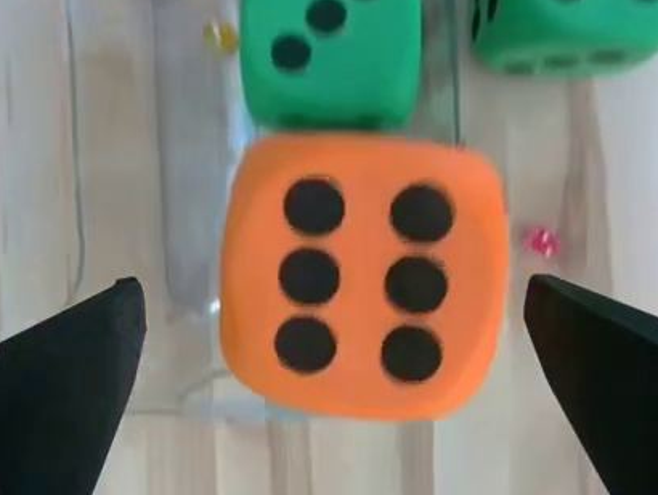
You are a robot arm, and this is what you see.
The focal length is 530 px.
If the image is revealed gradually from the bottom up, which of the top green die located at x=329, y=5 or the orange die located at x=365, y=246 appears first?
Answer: the orange die
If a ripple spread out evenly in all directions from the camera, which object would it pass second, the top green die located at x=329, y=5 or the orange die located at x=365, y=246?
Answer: the top green die
